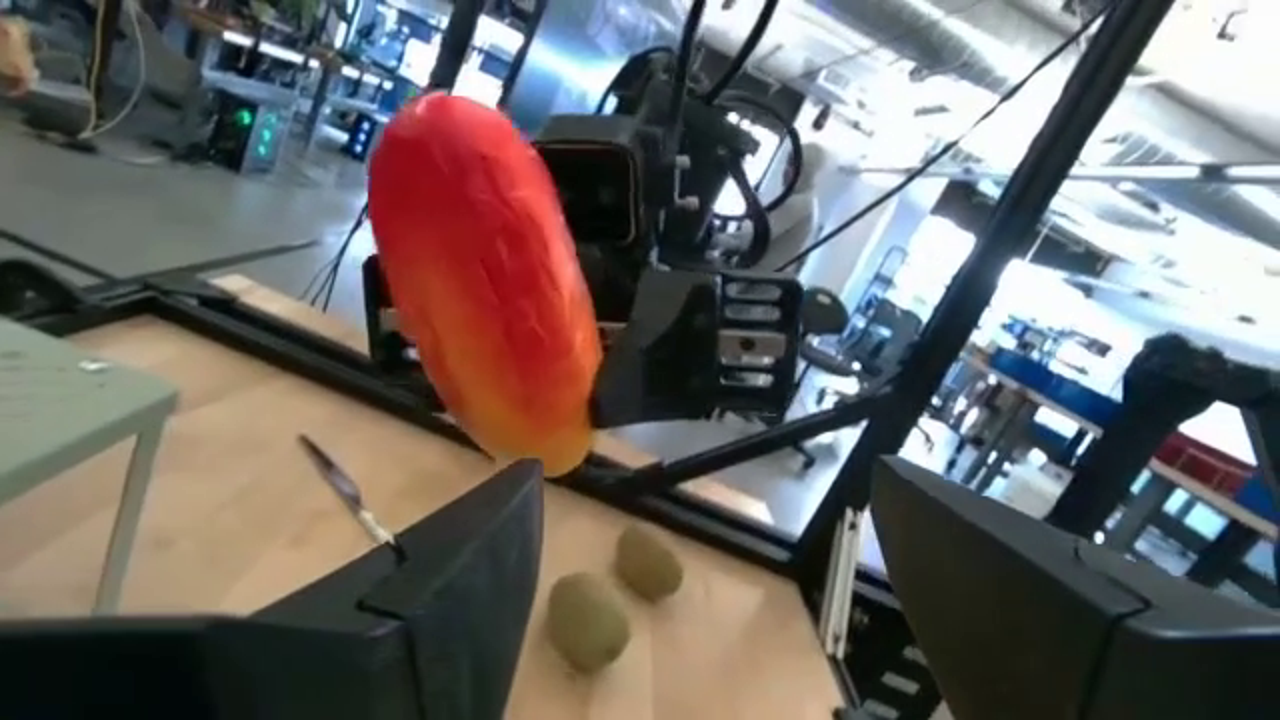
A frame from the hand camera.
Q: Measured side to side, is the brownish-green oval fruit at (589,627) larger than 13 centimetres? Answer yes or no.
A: no
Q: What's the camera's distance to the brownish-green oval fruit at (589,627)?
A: 45.3 centimetres
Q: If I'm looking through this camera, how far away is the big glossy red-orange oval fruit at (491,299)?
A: 17.5 centimetres
